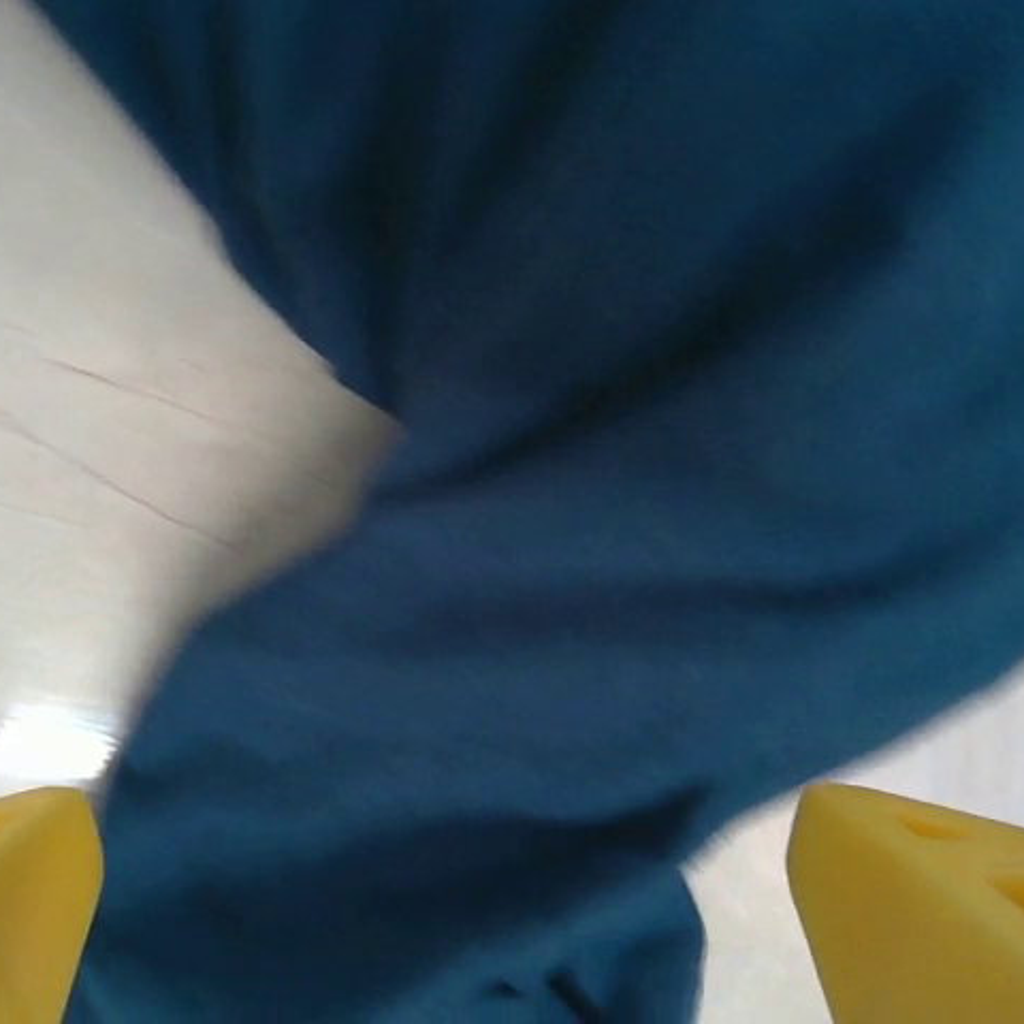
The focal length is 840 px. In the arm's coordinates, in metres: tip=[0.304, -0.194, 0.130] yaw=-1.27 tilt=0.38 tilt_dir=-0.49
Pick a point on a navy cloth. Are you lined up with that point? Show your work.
Navy cloth: pixel (730, 299)
Spot straight below the gripper: (327, 613)
Offset right in the image ≈ 0.063 m
Offset up in the image ≈ 0.061 m
Image right, in the arm's axes = (cos(yaw), sin(yaw)) = (cos(-1.27), sin(-1.27)) = (0.296, -0.955)
Image up, in the arm's axes = (-sin(yaw), cos(yaw)) = (0.955, 0.296)
Move = offset right × image right + offset up × image up = 0.063 × (0.296, -0.955) + 0.061 × (0.955, 0.296) = (0.077, -0.042) m
Goal = tip + move = (0.304, -0.194) + (0.077, -0.042) = (0.381, -0.236) m
Distance to move = √(0.077² + (-0.042)²) = 0.088 m
Lined up (within 0.02 m)? 0.088 ≥ 0.02, so no
